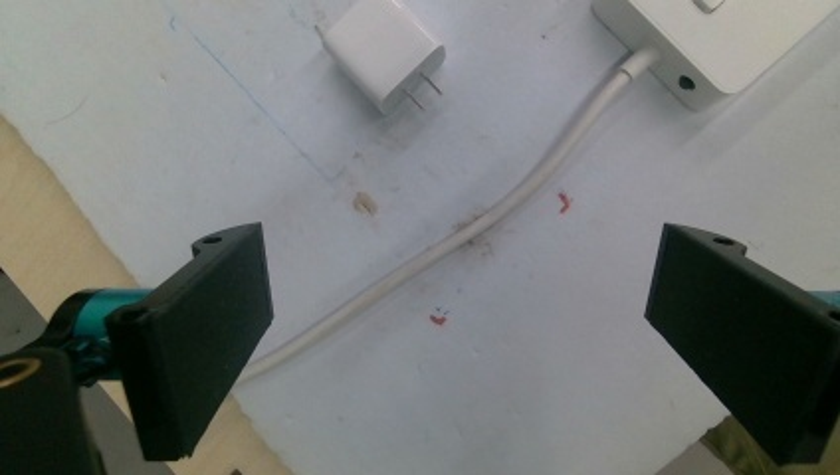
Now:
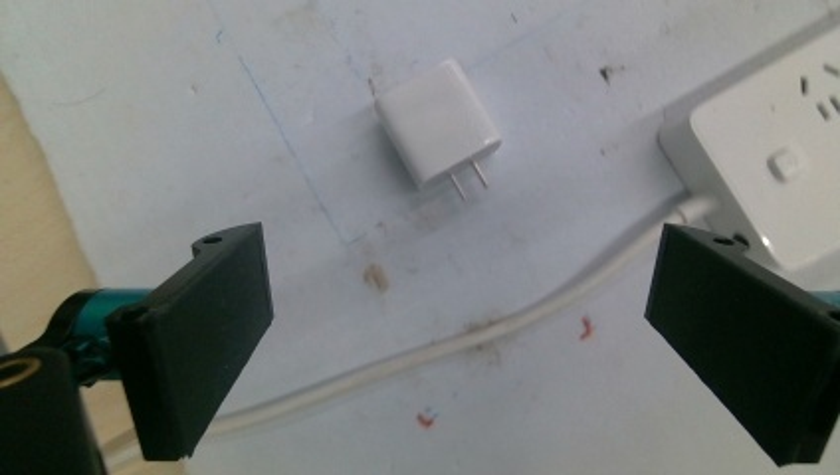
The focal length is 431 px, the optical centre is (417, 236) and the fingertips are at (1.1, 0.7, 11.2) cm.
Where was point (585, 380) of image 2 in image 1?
[573, 249]
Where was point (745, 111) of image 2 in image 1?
out of view
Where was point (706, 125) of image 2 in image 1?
out of view
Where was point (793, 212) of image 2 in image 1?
[726, 40]
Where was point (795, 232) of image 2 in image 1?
[732, 55]
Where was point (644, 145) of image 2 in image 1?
[581, 19]
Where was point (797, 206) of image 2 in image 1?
[728, 31]
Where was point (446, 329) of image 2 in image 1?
[438, 233]
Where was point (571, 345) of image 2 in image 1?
[554, 220]
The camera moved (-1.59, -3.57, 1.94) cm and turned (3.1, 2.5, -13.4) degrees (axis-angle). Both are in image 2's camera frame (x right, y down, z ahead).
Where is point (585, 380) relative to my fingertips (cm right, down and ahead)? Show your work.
Match in image 1: (573, 249)
Lens distortion: small
With the camera's turn undone = (573, 249) rotated by (-3.1, -2.5, 13.4) degrees = (543, 305)
Disparity in y = 305 - 380 = -75 px
Pixels from centre = 305 - 236 = 69 px
Depth = (focal length * move down - pixels from centre * move ahead) / disparity = (431 * (-3.57) - 69 * 1.94) / (-75) = (-1538.67 - 133.86) / (-75) = -1672.53 / (-75) = 22.3 cm
Right of the camera = (x - centre x) * depth / focal length = (585 - 417) * 22.3 / 431 = 8.7 cm
Down from the camera = (y - centre y) * depth / focal length = (380 - 236) * 22.3 / 431 = 7.5 cm
From the fingertips = (right, down, depth) - fingertips = (8.7, 7.5, 22.3) - (1.1, 0.7, 11.2) = (7.6, 6.8, 11.1) cm
Between the fingers? no
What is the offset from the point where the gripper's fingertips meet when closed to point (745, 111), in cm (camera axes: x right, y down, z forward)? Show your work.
Match in image 1: out of view, so can't triangulate
Depth by eye ~ 19.4 cm
Right of the camera ~ 15.0 cm
Down from the camera ~ -5.7 cm
From the fingertips = (right, down, depth) - fingertips = (15.0, -5.7, 19.4) - (1.1, 0.7, 11.2) = (13.9, -6.4, 8.2) cm
Between the fingers? no
